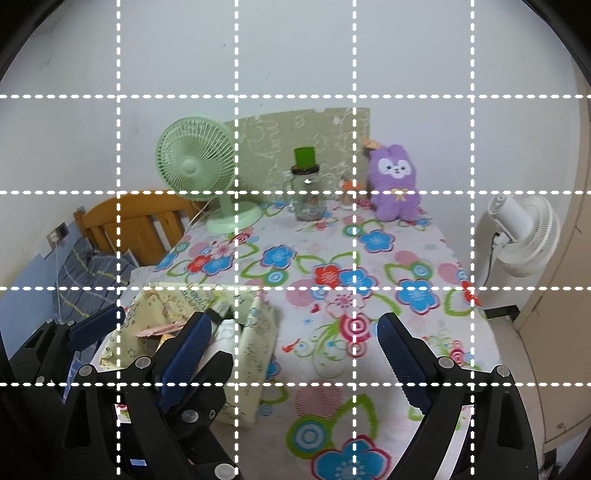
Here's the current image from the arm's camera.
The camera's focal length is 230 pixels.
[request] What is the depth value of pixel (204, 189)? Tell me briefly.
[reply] Somewhere near 0.502 metres.
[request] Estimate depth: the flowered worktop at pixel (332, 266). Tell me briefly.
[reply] Estimated at 0.439 metres.
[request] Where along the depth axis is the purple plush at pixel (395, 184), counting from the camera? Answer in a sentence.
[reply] It's roughly 0.516 metres from the lens.
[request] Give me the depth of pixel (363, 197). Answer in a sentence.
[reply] Pixel (363, 197) sits about 0.679 metres away.
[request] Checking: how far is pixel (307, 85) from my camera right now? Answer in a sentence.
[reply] It's about 0.502 metres away.
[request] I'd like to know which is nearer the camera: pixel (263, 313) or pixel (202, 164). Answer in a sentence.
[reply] That would be pixel (263, 313).
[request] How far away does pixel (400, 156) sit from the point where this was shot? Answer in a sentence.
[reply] The depth is 0.534 metres.
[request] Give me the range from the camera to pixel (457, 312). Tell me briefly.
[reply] Approximately 0.297 metres.
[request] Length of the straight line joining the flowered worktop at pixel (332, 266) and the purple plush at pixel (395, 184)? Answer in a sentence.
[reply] That's roughly 0.280 metres.
